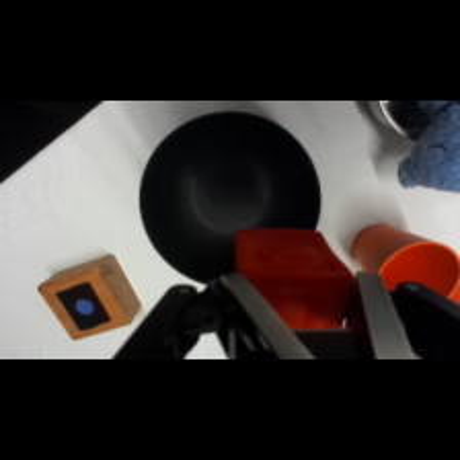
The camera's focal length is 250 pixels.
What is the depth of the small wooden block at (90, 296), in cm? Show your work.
Real size ≈ 8.9 cm
Opposite edges: (75, 267), (107, 330)
Size in the image = √((107 - 75)² + (330 - 267)²) = 71 px
Distance from the camera = focal length · real size / size in the image = 250 · 8.9 / 71 = 31.3 cm
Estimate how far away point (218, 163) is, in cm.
28.2
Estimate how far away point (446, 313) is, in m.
0.092
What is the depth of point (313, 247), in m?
0.135
